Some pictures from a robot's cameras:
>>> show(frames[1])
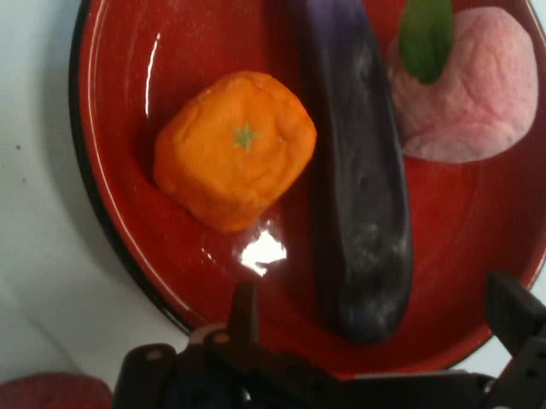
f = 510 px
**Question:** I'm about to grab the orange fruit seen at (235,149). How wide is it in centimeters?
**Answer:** 6.3 centimeters

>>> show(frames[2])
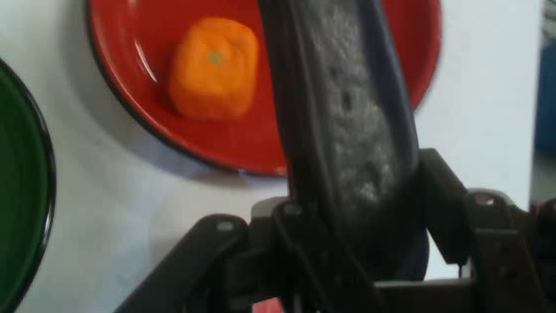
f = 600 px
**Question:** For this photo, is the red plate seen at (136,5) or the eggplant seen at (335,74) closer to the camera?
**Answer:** the eggplant

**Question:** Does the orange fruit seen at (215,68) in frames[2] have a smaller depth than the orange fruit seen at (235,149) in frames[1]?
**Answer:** no

